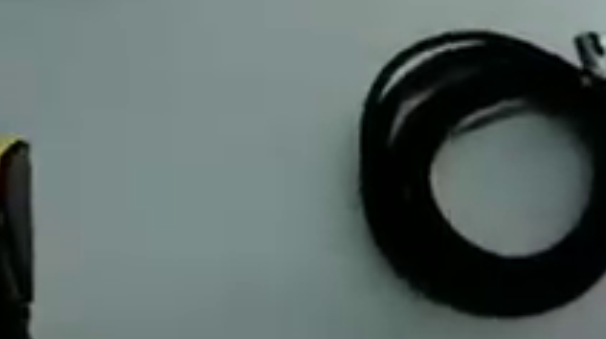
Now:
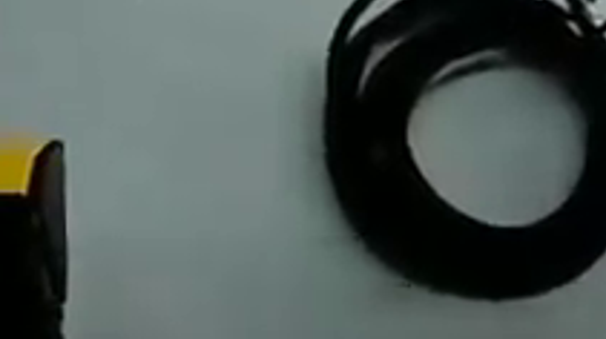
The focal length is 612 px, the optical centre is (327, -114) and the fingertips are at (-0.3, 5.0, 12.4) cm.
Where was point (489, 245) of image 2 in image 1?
[498, 272]
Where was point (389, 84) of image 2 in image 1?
[417, 133]
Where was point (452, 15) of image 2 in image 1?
[476, 71]
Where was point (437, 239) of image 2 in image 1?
[453, 268]
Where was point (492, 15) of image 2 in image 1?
[512, 70]
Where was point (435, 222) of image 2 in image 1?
[452, 253]
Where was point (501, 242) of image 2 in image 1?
[509, 270]
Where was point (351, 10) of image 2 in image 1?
[384, 71]
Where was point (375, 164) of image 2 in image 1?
[404, 203]
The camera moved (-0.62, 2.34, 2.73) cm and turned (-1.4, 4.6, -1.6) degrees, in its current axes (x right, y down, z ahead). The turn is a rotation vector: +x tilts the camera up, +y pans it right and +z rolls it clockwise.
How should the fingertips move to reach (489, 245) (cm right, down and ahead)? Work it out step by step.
Same point in image 1: (498, 272)
Lens distortion: too large to triangulate
Estimated depth ≈ 14.5 cm
Right of the camera ≈ 4.5 cm
Down from the camera ≈ 10.0 cm
Offset = (right, down, depth) − fingertips = (4.5, 10.0, 14.5) − (-0.3, 5.0, 12.4) = (4.8, 5.0, 2.1) cm
Is that point where the fingertips would close? no
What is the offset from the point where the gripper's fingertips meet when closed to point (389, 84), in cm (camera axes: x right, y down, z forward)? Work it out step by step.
Same point in image 1: (417, 133)
Lens distortion: too large to triangulate
Estimated depth ≈ 18.2 cm
Right of the camera ≈ 1.9 cm
Down from the camera ≈ 6.1 cm
Offset = (right, down, depth) − fingertips = (1.9, 6.1, 18.2) − (-0.3, 5.0, 12.4) = (2.2, 1.1, 5.8) cm
Is that point where the fingertips would close? no
